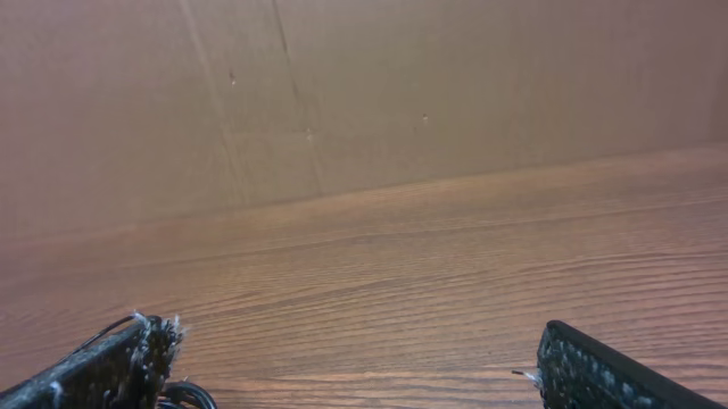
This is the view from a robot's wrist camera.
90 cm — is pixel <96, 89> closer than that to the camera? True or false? true
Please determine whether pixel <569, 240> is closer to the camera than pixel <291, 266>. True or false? true
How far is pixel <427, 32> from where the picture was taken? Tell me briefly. Around 53.5 cm.
